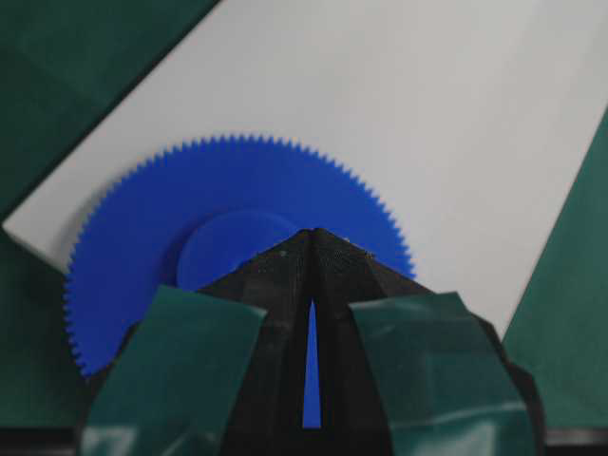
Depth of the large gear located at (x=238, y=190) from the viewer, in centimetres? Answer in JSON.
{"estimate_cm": 27.2}

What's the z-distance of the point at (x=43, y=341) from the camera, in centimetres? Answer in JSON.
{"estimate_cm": 27.9}

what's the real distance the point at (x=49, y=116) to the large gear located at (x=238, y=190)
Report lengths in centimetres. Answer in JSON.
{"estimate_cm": 12.2}

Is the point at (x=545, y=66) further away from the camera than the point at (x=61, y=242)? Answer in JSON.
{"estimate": true}

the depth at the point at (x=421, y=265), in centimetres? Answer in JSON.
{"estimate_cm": 29.9}

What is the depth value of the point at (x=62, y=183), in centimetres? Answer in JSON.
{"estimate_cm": 28.3}

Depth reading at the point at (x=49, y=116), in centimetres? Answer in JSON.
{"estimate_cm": 31.9}

